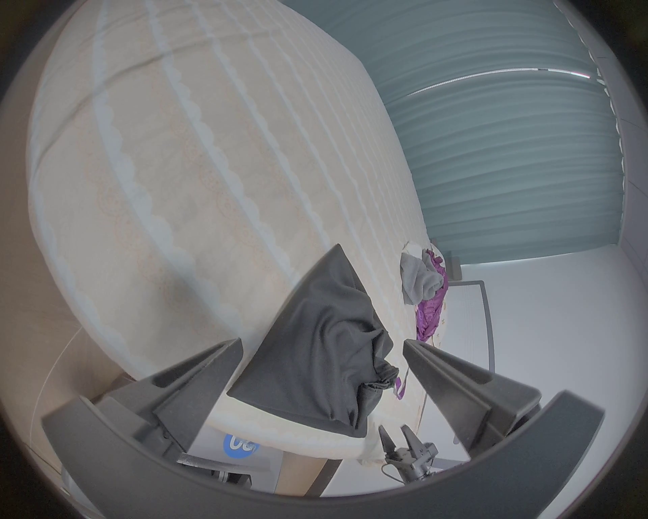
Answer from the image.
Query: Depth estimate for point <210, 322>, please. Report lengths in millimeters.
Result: About 116 mm
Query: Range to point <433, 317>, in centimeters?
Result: About 65.1 cm
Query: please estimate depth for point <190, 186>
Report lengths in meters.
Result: About 0.111 m
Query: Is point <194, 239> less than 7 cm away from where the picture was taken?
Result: No
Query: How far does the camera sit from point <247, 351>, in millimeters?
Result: About 137 mm
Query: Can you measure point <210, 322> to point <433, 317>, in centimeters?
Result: About 79.7 cm
